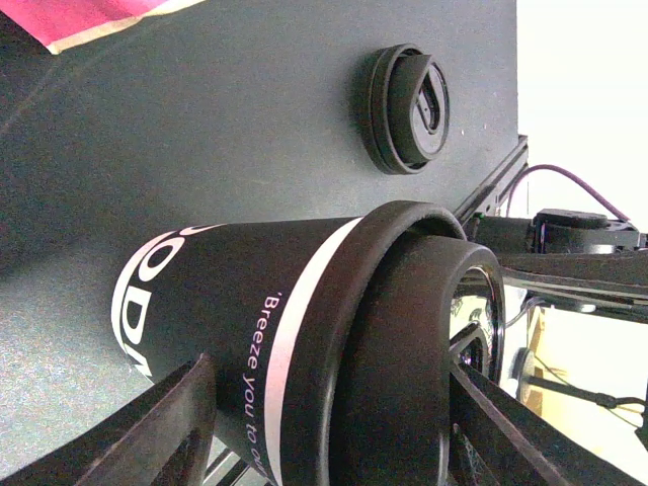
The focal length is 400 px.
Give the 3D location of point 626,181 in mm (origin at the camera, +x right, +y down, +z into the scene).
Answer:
(458, -97, 596)

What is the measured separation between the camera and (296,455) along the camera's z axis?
0.075 m

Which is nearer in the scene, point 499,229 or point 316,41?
point 316,41

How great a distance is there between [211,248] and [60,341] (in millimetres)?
67

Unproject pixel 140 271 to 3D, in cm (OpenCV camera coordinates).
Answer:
(-6.2, 0.9, 13.2)

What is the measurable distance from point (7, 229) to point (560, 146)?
2.325 feet

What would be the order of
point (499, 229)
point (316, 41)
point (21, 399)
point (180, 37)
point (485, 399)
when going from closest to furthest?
point (485, 399)
point (21, 399)
point (180, 37)
point (316, 41)
point (499, 229)

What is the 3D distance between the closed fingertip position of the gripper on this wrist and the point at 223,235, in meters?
0.054

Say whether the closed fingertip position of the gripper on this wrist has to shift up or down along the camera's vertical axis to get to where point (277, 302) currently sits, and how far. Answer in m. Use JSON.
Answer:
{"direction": "up", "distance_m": 0.021}

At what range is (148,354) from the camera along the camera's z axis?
0.118m

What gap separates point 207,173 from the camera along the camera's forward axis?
0.173m

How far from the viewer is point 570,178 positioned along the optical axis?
2.069 feet

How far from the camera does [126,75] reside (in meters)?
0.141

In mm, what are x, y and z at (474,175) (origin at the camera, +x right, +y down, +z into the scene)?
(169, -80, 449)

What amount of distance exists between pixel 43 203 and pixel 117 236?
0.086 ft

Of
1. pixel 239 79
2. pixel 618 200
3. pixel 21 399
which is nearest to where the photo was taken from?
pixel 21 399

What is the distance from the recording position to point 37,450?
13.1cm

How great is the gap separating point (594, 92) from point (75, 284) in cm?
68.5

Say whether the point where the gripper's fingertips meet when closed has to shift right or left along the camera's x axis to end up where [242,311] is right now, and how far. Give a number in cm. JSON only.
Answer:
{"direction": "left", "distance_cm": 2.0}

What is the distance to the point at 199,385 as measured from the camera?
0.083m

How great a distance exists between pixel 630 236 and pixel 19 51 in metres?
0.404

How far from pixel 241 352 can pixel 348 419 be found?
28 millimetres

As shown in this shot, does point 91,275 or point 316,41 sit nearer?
point 91,275

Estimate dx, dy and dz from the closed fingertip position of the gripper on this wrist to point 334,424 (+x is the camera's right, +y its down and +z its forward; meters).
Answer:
(0.001, 0.002, -0.019)

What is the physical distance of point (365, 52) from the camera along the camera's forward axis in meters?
0.257

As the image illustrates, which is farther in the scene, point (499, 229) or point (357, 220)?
point (499, 229)

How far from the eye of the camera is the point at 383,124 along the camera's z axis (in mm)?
252
